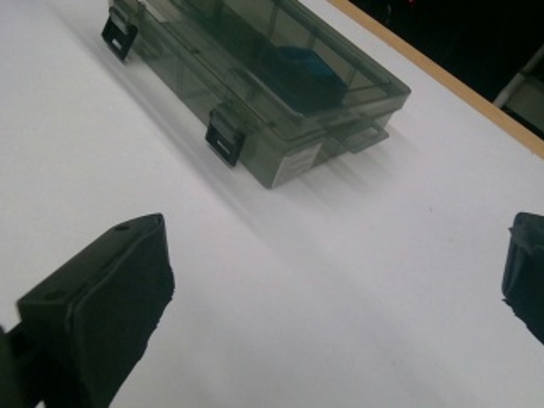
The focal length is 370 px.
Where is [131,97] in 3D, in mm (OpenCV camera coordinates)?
(-92, -70, 251)

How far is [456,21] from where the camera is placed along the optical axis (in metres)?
1.41

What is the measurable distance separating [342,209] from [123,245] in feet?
0.58

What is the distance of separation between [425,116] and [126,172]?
0.898ft

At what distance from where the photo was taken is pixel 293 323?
0.18 m

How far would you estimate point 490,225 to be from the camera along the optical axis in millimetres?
268

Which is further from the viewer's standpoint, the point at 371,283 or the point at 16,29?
the point at 16,29

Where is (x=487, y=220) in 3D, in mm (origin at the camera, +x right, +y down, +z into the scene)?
(166, 12, 271)

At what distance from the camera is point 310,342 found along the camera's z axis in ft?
0.58

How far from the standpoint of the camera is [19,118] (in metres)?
0.22

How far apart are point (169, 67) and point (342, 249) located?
0.545ft

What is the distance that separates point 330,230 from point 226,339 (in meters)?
0.09

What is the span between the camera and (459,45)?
4.689 feet

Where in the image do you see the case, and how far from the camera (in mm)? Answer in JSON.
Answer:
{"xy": [262, 80], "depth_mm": 199}

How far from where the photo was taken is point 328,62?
30.5 centimetres

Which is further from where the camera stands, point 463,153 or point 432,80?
point 432,80

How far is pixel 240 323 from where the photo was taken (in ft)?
0.57

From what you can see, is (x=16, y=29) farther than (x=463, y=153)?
No
